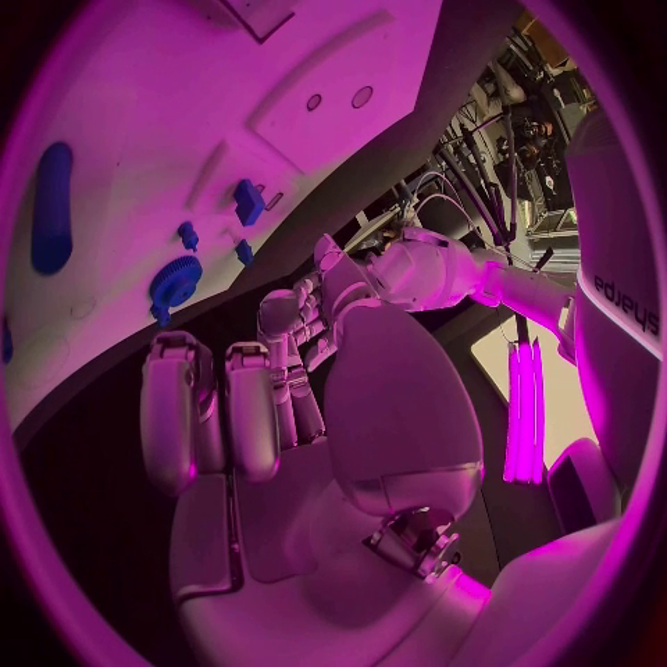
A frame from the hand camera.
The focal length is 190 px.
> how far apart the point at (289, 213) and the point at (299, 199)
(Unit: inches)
1.1 inches.
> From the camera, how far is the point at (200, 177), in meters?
0.095 meters.
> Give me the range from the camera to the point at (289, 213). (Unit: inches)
10.0 inches.
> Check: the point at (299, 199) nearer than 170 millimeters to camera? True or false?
False.
